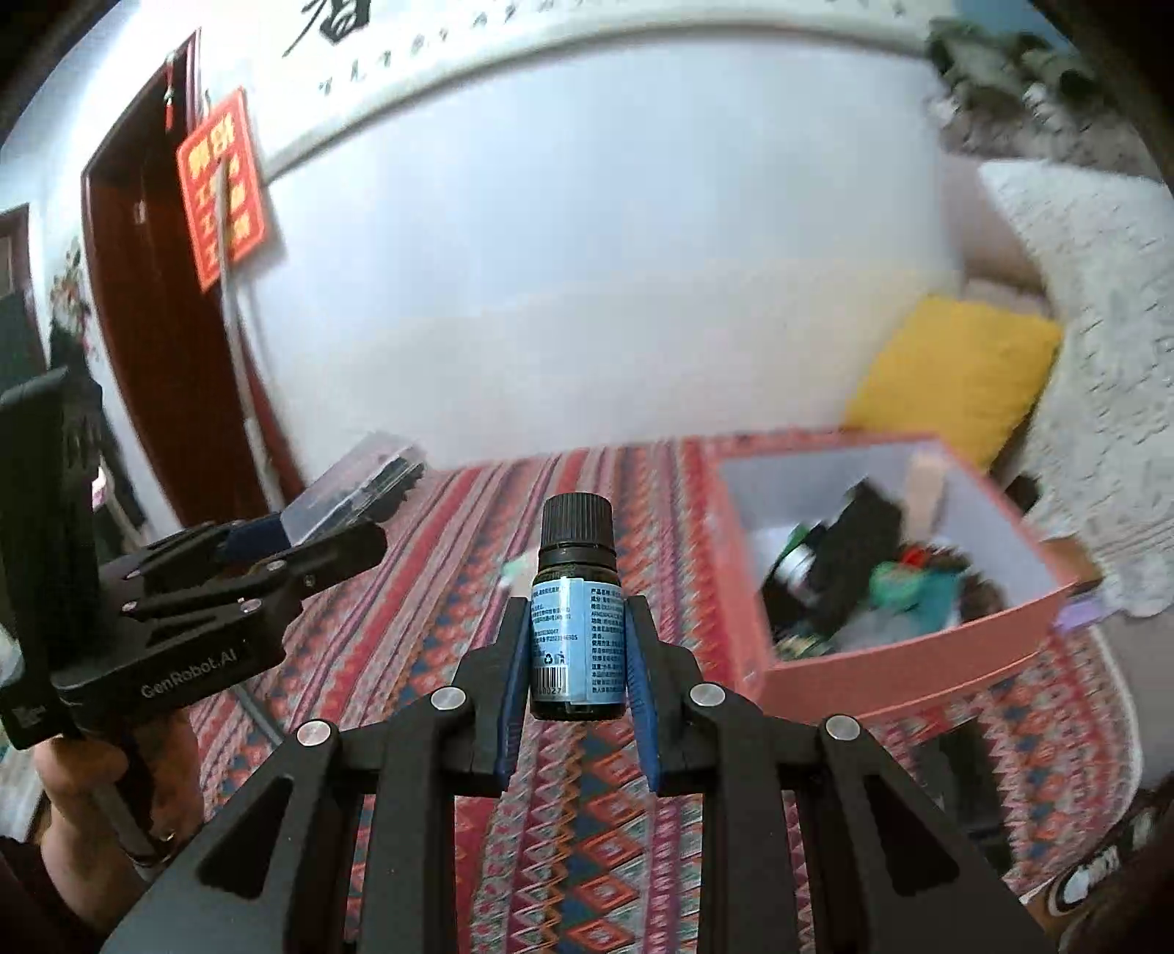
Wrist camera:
Side to side, the width of the small dark bottle is about 2 centimeters.
From where the picture was taken, the red zigzag-patterned cloth is about 26 centimeters away.
When the pink box and the small dark bottle are compared by camera distance, the farther is the pink box.
The Euclidean distance from the pink box at (x=760, y=494) to the red zigzag-patterned cloth at (x=580, y=859) measures 45 centimeters.
